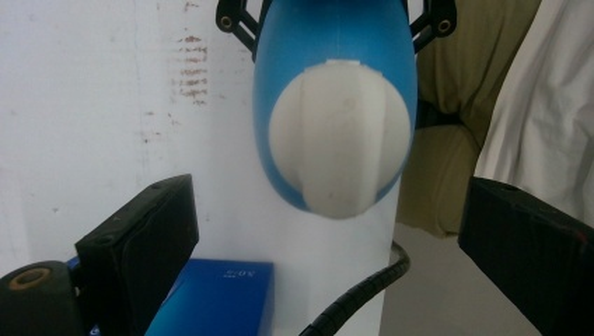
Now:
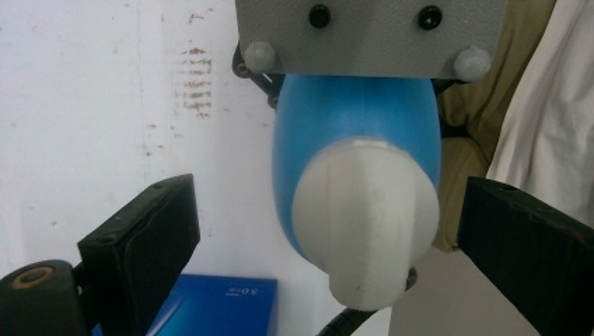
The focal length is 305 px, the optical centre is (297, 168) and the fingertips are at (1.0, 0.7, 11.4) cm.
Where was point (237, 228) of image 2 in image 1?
[233, 213]
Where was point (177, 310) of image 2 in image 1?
[175, 291]
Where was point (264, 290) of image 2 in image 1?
[260, 273]
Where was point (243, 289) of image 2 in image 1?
[240, 271]
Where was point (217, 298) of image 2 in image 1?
[215, 280]
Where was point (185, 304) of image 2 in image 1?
[183, 286]
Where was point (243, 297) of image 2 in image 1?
[239, 279]
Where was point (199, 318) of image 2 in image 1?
[197, 298]
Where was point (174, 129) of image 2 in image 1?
[171, 116]
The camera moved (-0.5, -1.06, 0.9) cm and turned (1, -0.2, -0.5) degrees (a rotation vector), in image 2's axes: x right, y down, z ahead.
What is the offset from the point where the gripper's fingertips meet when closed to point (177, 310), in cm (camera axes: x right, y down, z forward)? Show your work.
Same point in image 1: (175, 291)
Lens distortion: small
Without the rotation = (175, 291) rotated by (-1, 0.2, 0.5) degrees = (174, 296)
Shift in y = 296 - 310 = -14 px
Pixels from centre = 296 - 168 = 128 px
Depth = (focal length × move down - pixels from centre × move ahead) / shift = (305 × (-1.06) - 128 × 0.9) / (-14) = (-323.3 - 115.2) / (-14) = -438.5 / (-14) = 31.3 cm
Right of the camera ≈ -12.4 cm
Down from the camera ≈ 14.7 cm
From the fingertips = (right, down, depth) - fingertips = (-12.4, 14.7, 31.3) - (1.0, 0.7, 11.4) = (-13.4, 14.0, 19.9) cm
Would the fingertips close on that exact spot? no
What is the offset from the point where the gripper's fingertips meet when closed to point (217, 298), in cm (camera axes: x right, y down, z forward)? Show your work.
Same point in image 1: (215, 280)
Lens distortion: small
Without the rotation = (215, 280) rotated by (-1, 0.2, 0.5) degrees = (215, 285)
Shift in y = 285 - 298 = -13 px
Pixels from centre = 285 - 168 = 117 px
Depth = (focal length × move down - pixels from centre × move ahead) / shift = (305 × (-1.06) - 117 × 0.9) / (-13) = (-323.3 - 105.3) / (-13) = -428.6 / (-13) = 33.0 cm
Right of the camera ≈ -8.6 cm
Down from the camera ≈ 14.2 cm
From the fingertips = (right, down, depth) - fingertips = (-8.6, 14.2, 33.0) - (1.0, 0.7, 11.4) = (-9.6, 13.5, 21.6) cm
Would the fingertips close on that exact spot? no
